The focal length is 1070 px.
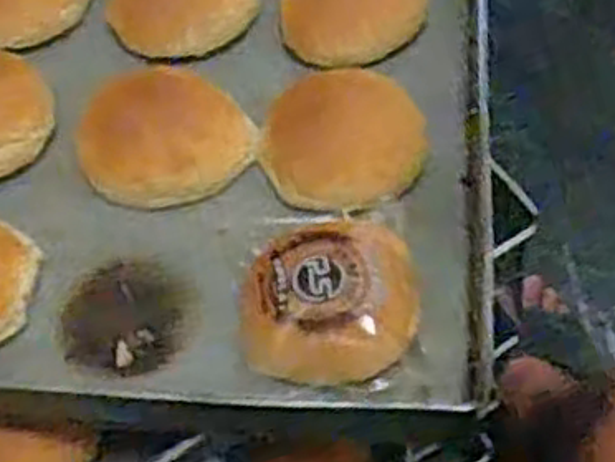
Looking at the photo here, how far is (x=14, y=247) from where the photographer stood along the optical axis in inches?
24.64

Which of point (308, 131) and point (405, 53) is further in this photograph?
point (405, 53)

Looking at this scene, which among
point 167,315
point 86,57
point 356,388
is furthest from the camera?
point 86,57

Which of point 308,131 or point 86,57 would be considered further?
point 86,57

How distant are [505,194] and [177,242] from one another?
0.208 meters

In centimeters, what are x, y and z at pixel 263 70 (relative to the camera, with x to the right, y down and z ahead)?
(-3.0, -10.9, 72.5)

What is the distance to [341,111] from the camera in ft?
2.167

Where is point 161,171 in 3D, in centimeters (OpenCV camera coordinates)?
(-8.8, -3.6, 64.7)

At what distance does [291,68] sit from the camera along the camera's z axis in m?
0.724

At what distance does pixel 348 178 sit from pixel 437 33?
0.153 metres

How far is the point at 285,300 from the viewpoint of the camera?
1.913 ft

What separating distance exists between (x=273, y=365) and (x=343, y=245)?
7.5cm

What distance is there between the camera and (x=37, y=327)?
24.50 inches

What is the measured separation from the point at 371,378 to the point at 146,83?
0.228m

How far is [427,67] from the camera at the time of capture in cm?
73.5

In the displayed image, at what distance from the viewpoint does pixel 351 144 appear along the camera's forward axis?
2.141 ft

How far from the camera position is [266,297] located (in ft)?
1.935

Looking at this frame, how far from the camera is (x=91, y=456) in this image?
2.006ft

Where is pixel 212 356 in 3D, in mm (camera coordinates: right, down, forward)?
(-53, 71, 603)

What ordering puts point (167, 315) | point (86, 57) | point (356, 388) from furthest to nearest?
point (86, 57) → point (167, 315) → point (356, 388)

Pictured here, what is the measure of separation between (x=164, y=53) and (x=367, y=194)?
0.197 metres

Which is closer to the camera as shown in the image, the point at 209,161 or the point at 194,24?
the point at 209,161

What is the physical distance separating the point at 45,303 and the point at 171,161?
4.40 inches
